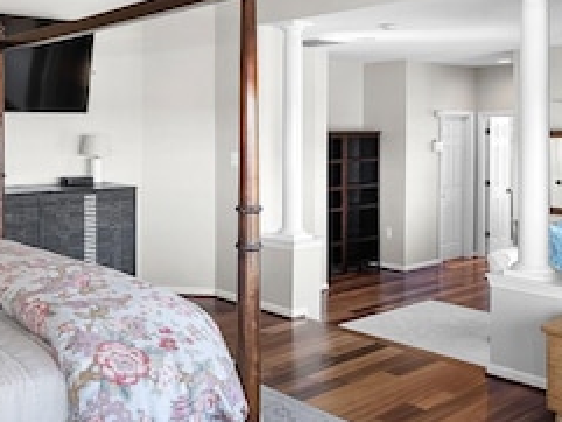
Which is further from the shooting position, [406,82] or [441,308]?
[406,82]

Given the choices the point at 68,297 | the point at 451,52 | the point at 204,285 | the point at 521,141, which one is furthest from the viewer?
the point at 451,52

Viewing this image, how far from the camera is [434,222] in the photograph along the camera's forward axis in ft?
26.6

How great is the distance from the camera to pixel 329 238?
717cm

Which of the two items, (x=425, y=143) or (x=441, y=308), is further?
(x=425, y=143)

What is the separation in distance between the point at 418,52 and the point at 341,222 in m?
1.85

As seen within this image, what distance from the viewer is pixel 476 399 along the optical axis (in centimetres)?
389

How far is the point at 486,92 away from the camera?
8580 mm

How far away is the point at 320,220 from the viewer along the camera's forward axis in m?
6.30

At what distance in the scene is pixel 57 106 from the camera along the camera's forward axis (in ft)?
16.3

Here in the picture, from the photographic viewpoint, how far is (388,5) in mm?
4454

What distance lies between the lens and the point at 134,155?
564cm

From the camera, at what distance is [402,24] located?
204 inches

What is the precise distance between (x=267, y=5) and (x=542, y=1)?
1.94 meters

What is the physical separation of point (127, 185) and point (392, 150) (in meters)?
3.40

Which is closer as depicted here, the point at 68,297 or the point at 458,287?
the point at 68,297

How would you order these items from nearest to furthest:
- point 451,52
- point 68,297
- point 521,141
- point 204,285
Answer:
1. point 68,297
2. point 521,141
3. point 204,285
4. point 451,52

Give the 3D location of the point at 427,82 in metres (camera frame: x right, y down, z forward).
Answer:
(1.58, -1.45, 7.83)

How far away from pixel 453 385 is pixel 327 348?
823 mm

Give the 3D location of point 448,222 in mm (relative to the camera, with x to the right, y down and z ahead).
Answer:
(1856, 90, 8315)

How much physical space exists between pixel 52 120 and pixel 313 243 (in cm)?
221

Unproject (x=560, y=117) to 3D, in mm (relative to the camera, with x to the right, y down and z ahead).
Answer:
(2826, -1007, 7575)

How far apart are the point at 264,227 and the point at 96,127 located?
5.19ft
